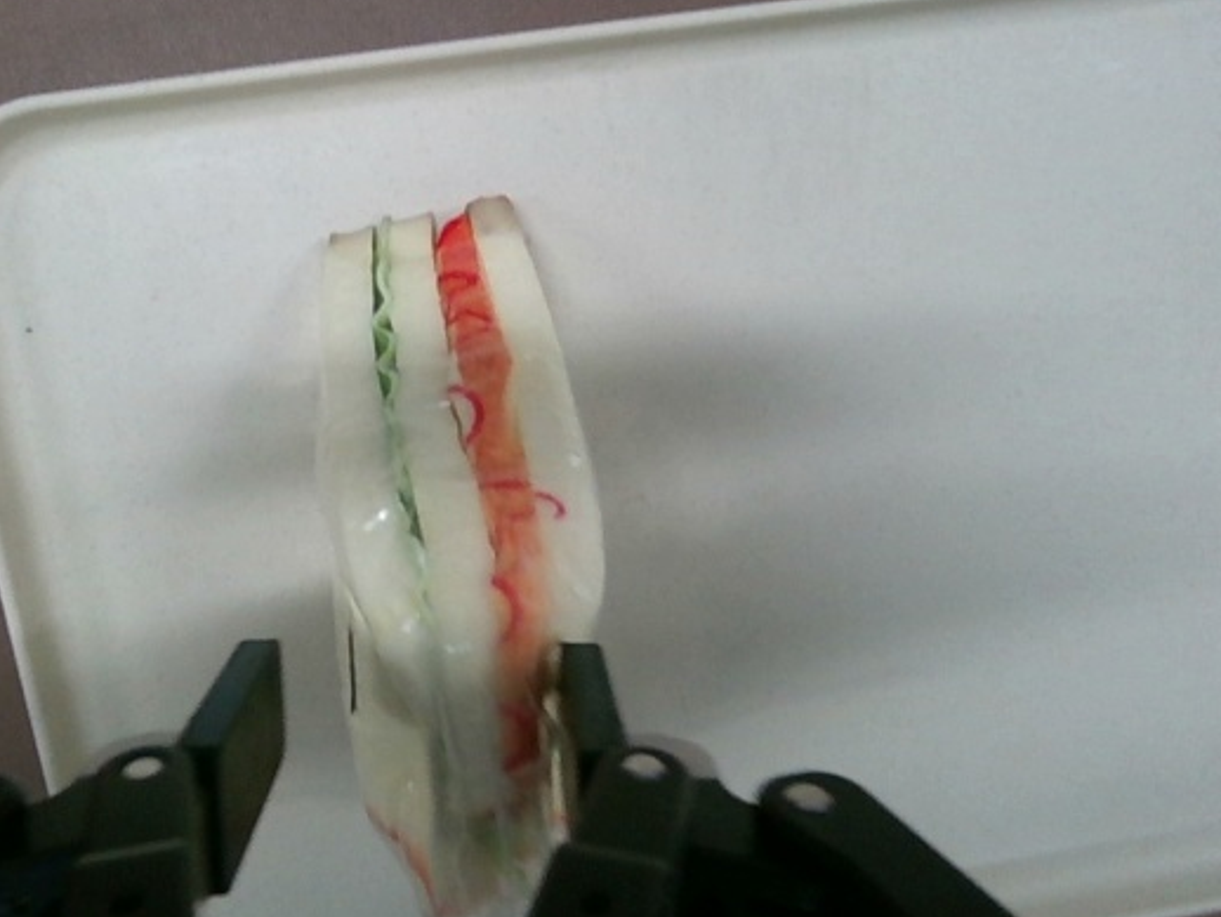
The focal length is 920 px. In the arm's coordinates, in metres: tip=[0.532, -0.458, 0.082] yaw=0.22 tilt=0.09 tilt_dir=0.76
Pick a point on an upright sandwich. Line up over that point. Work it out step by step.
Upright sandwich: at (451, 569)
Where the gripper would land: (424, 684)
Gap right in the image ≈ 0.004 m
Gap up in the image ≈ 0.025 m
Image right, in the arm's axes = (cos(yaw), sin(yaw)) = (cos(0.22), sin(0.22)) = (0.976, 0.218)
Image up, in the arm's axes = (-sin(yaw), cos(yaw)) = (-0.218, 0.976)
Move = gap right × image right + gap up × image up = 0.004 × (0.976, 0.218) + 0.025 × (-0.218, 0.976) = (-0.002, 0.025) m
Target = tip + move = (0.532, -0.458) + (-0.002, 0.025) = (0.530, -0.433) m
Length of the move = √((-0.002)² + 0.025²) = 0.025 m
Lined up already (within 0.02 m)? 0.025 ≥ 0.02, so no
